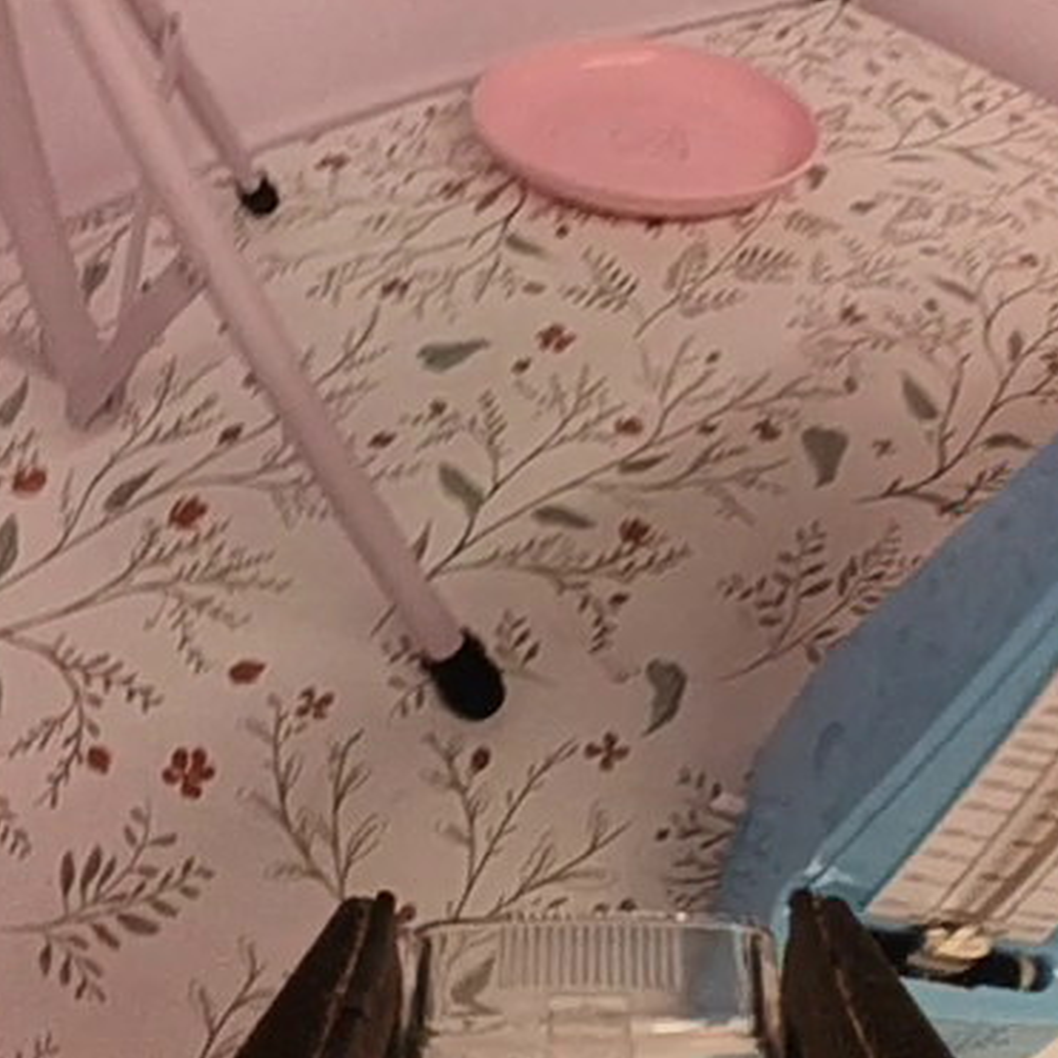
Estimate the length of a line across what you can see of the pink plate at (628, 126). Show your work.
True size ≈ 19.3 cm
Edge pixels: (476, 118), (817, 139)
Size in the image = √((817 - 476)² + (139 - 118)²) = 342 px
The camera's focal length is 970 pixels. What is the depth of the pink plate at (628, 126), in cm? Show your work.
Depth = focal length × true size / size in the image = 970 × 19.3 / 342 = 54.7 cm
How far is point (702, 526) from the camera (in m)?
0.352
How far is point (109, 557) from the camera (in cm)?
32.2
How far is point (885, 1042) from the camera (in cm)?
6.6
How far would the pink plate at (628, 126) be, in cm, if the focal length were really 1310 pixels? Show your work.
Depth = focal length × true size / size in the image = 1310 × 19.3 / 342 = 73.9 cm
